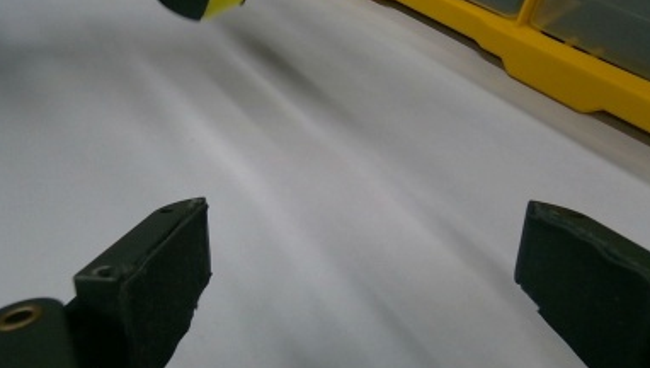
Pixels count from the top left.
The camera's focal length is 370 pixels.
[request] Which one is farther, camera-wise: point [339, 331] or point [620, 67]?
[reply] Point [620, 67].
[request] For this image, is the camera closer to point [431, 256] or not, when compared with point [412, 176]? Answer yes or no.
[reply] Yes.
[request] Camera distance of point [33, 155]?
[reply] 19.2 centimetres.
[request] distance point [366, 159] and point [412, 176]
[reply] 2.5 centimetres.
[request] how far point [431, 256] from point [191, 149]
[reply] 13.1 centimetres.
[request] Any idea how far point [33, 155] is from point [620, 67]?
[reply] 31.6 centimetres.
